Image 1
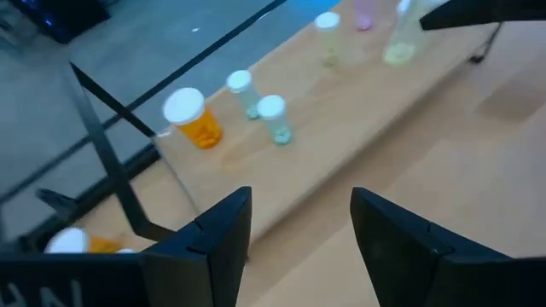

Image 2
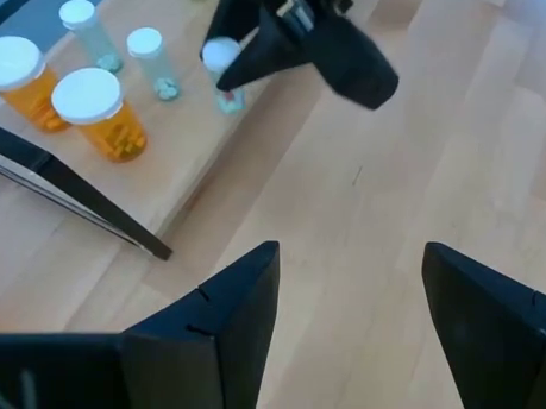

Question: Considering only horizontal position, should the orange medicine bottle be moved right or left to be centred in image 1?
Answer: right

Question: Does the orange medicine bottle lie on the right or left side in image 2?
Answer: left

